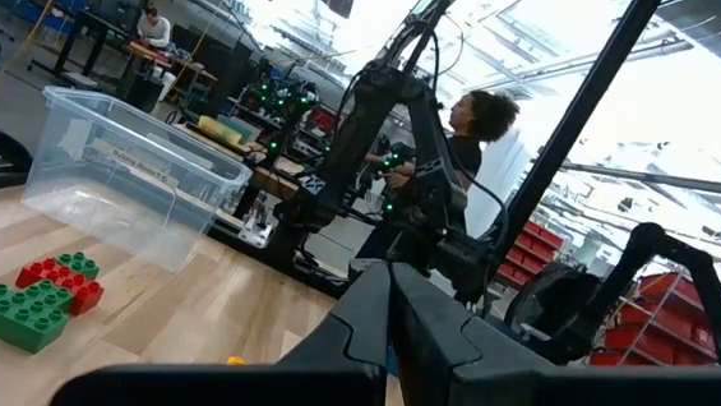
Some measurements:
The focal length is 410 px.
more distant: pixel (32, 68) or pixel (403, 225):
Pixel (32, 68)
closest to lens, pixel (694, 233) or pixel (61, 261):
Pixel (61, 261)
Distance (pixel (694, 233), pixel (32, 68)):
7.2 m
